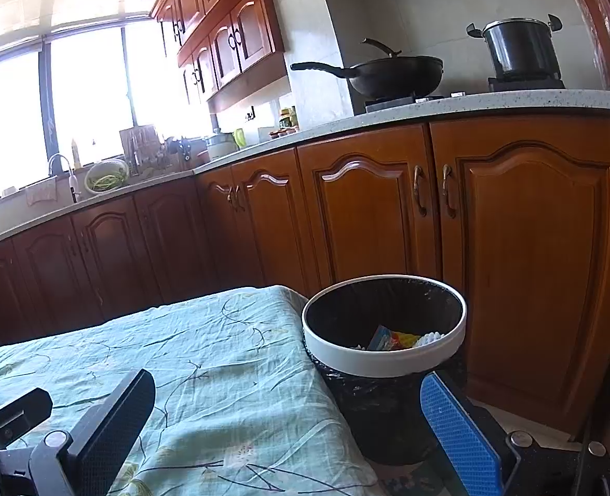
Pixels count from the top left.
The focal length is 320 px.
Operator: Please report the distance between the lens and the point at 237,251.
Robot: 1497mm
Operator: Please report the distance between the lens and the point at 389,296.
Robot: 449mm
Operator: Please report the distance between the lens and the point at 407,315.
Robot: 439mm
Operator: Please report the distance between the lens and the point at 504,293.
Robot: 580mm
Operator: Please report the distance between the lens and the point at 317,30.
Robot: 1075mm
